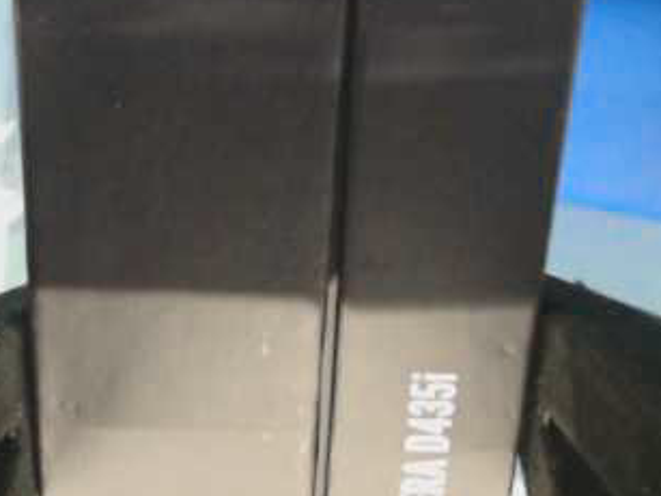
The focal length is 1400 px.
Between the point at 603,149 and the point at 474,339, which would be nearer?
the point at 474,339

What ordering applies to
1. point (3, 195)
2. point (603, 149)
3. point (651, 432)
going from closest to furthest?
point (651, 432) → point (3, 195) → point (603, 149)

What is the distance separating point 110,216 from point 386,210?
0.026 metres

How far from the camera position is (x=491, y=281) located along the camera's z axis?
0.446ft

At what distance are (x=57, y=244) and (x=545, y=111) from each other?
47 mm

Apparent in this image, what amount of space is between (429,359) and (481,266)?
0.038 ft

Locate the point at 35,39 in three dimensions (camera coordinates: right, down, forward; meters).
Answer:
(-0.025, -0.018, 0.119)

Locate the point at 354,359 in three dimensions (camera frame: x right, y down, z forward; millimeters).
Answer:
(2, 11, 140)

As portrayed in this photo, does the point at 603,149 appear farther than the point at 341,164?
Yes

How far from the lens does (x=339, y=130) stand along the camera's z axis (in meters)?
0.129

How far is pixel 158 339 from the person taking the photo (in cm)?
13.8

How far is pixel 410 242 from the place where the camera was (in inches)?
5.27

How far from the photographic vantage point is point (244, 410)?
0.468 ft

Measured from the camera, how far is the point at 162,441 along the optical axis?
143 millimetres

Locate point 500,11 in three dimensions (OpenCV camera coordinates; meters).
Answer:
(0.015, -0.021, 0.123)

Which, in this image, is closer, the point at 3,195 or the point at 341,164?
the point at 341,164

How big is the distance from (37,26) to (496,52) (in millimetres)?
40

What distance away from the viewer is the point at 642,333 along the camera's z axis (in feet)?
0.419

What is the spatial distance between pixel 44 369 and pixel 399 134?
0.041 m

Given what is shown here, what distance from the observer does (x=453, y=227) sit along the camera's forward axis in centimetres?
13.3

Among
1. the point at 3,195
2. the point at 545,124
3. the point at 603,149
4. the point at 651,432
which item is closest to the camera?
the point at 651,432

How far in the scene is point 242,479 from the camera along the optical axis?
0.147 m
